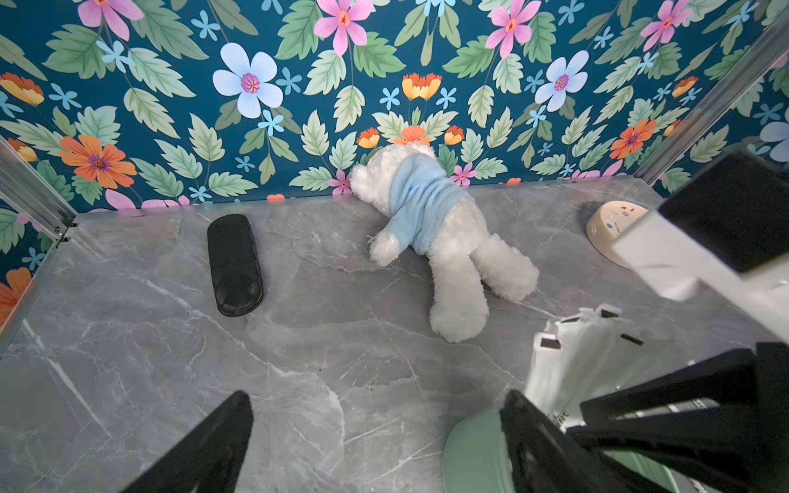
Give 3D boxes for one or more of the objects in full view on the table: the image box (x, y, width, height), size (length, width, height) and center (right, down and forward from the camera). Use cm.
white teddy bear: [349, 143, 190, 199]; [28.4, 16.7, 12.5]; [5.1, -1.9, 40.6] cm

